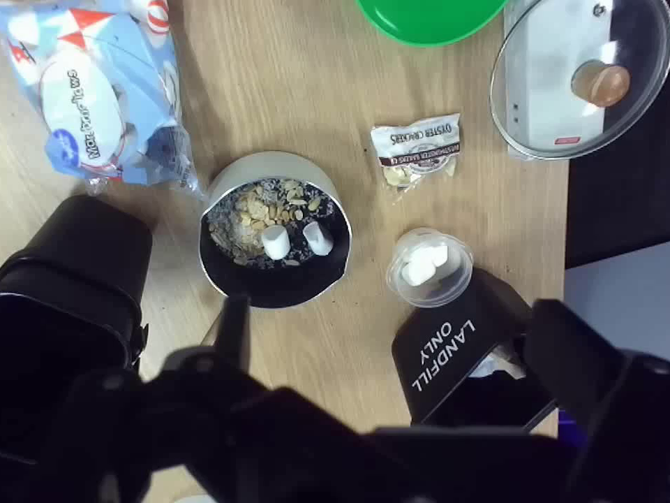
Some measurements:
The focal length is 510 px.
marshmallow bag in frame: yes
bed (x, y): bed not visible
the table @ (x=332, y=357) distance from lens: 29.0 inches
